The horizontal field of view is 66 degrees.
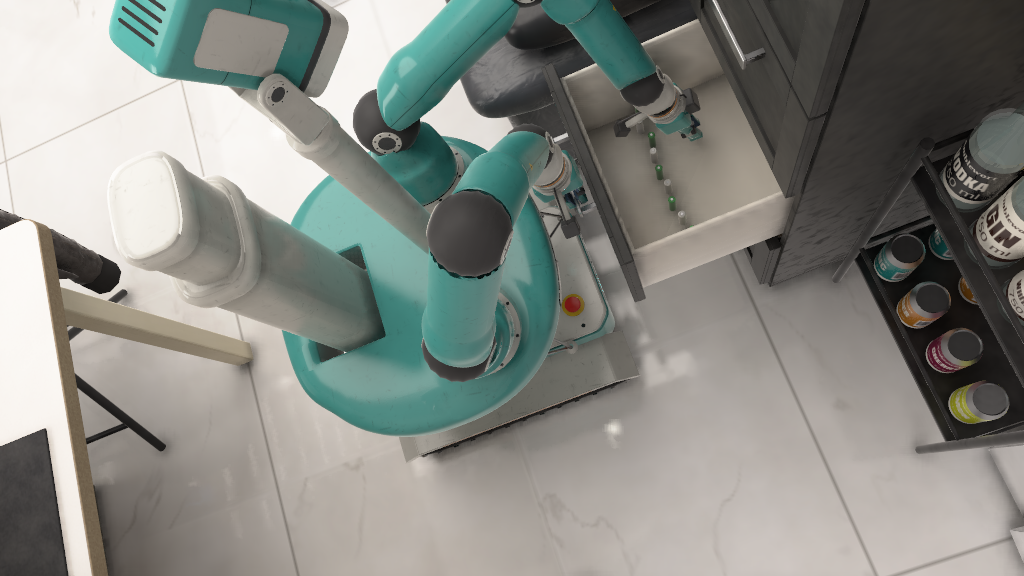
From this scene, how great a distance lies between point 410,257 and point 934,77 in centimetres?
84.8

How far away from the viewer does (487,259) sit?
32.67 inches

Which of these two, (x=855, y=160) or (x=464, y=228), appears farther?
(x=855, y=160)

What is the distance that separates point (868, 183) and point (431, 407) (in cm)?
79.6

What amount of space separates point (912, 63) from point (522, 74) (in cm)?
75.9

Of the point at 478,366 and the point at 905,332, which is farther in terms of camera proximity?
the point at 905,332

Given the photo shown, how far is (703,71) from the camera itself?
1.494 meters

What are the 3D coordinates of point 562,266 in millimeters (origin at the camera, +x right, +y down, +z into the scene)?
(107, -45, 1657)

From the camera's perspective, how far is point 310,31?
73.1 centimetres

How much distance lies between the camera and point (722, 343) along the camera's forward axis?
5.767ft

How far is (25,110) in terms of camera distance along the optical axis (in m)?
2.394

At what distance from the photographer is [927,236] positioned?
4.947 feet

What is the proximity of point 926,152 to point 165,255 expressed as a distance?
958 mm

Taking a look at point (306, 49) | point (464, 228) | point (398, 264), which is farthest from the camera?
point (398, 264)

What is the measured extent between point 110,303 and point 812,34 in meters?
1.359

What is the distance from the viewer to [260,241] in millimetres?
1055

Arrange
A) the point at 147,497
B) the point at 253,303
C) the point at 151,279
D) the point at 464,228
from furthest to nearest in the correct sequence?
the point at 151,279 > the point at 147,497 > the point at 253,303 > the point at 464,228

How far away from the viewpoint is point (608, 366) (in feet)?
5.414

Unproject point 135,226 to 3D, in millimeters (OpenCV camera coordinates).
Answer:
(-434, -71, 904)

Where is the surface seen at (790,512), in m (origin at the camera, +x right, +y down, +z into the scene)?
(0.584, 0.471, 1.647)

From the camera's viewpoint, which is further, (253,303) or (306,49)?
(253,303)

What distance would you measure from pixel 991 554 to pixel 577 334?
3.016 feet

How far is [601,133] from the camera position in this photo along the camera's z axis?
1.563 m
